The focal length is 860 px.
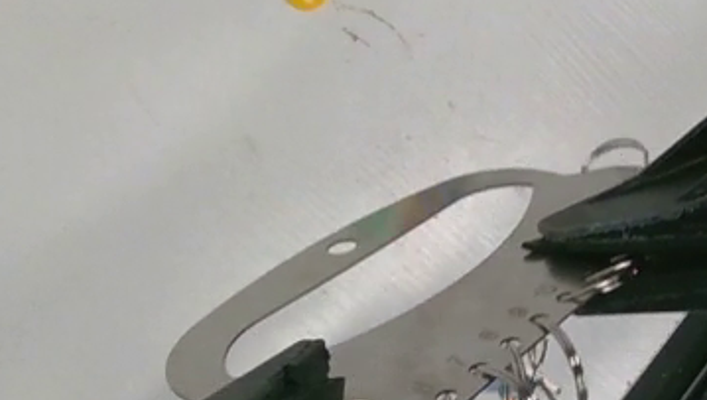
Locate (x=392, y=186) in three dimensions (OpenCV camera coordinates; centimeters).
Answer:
(2.1, -0.7, 44.6)

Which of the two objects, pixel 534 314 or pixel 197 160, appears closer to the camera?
pixel 534 314

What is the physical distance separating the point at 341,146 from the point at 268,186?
0.135ft

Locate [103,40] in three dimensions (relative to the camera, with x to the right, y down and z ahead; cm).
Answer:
(-11.3, -7.4, 44.3)

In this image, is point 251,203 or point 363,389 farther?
point 251,203

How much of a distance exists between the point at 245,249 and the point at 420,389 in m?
0.253

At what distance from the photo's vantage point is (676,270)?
0.188 m

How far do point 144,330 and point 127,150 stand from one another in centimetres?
8.4

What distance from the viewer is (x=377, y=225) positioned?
440 millimetres

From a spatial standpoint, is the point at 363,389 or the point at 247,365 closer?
the point at 363,389

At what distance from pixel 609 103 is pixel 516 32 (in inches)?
2.57

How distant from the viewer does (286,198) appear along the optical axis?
0.439m

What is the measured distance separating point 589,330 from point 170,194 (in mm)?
221

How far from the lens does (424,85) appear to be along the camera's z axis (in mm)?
459

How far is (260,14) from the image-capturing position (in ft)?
1.494

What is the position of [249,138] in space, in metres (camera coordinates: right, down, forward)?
(-0.048, -0.029, 0.442)

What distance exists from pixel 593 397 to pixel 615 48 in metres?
0.199

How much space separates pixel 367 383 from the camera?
0.641ft

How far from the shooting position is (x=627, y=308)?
0.642 feet

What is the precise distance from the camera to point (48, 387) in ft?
1.342

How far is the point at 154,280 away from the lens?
0.423 meters
